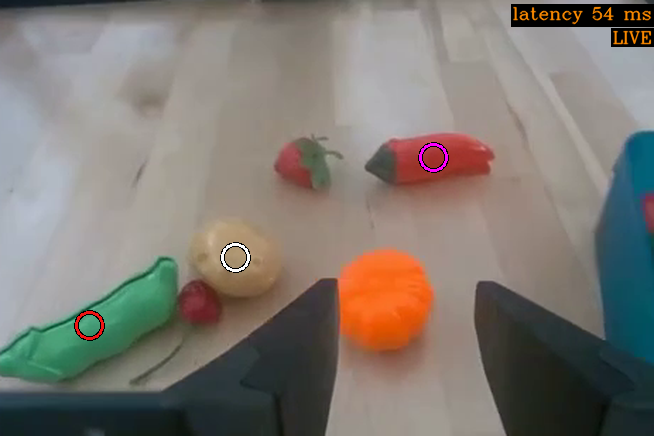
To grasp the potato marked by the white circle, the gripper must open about fifty-two millimetres.
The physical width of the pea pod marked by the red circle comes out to twenty-nine millimetres.
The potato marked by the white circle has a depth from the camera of two hundred forty-three millimetres.
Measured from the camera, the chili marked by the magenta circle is three hundred four millimetres away.
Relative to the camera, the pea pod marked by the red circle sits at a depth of two hundred twenty-five millimetres.
